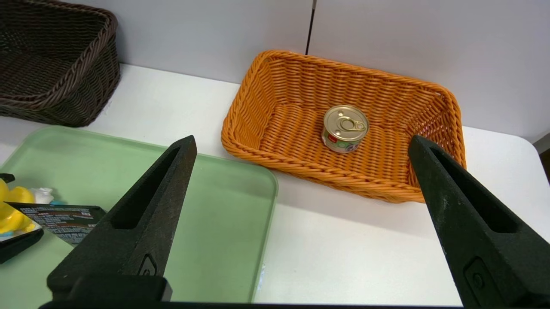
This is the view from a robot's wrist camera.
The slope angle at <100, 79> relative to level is 75 degrees.
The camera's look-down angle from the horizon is 56 degrees.
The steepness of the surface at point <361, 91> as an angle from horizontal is 74 degrees.
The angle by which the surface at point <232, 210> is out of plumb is 89 degrees.
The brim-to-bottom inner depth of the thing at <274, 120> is 0.077 m.
